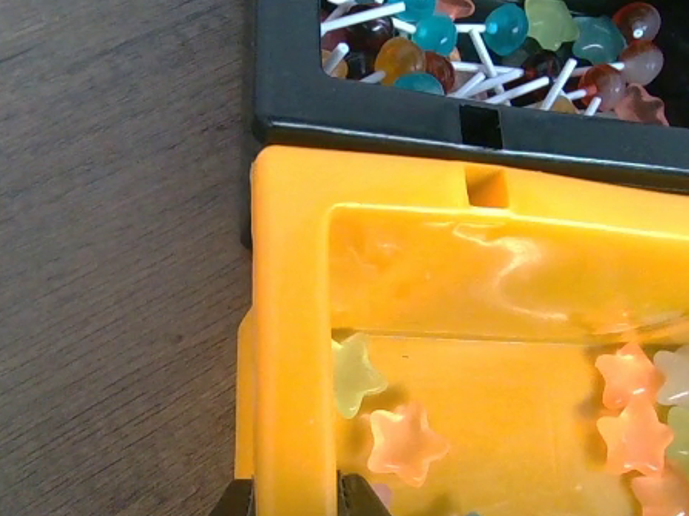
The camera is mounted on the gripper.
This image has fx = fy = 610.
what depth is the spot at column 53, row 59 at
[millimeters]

I'd say 161 millimeters.

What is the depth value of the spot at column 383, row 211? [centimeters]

It's 8.7 centimeters away.

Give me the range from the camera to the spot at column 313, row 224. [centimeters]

Roughly 8.2 centimeters.

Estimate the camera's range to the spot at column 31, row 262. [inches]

That's 5.6 inches.

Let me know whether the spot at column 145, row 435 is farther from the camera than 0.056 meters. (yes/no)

yes

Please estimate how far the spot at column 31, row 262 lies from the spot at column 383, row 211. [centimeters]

Around 10.0 centimeters, point to point.

